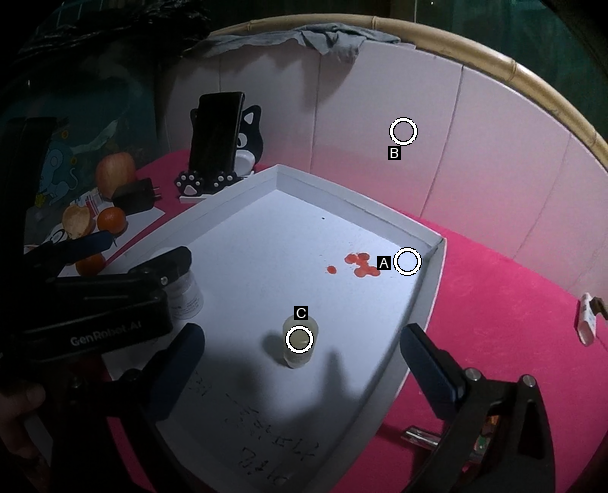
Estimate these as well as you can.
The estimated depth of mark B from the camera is 267mm.
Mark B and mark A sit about 178mm from each other.
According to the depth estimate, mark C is 124mm from the camera.
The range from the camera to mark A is 258mm.
